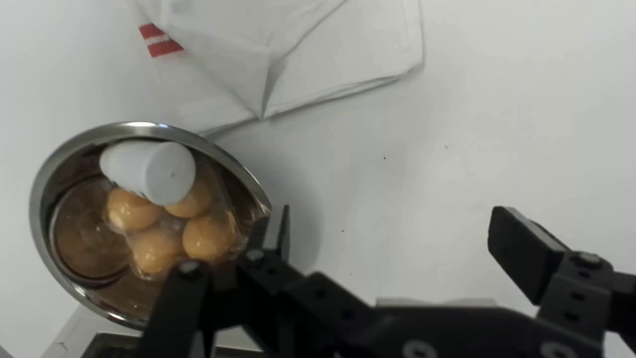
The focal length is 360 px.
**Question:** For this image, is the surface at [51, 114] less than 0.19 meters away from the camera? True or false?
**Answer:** false

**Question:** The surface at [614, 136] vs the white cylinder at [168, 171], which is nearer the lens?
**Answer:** the white cylinder at [168, 171]

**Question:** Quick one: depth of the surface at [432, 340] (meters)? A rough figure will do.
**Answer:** ~0.08 meters

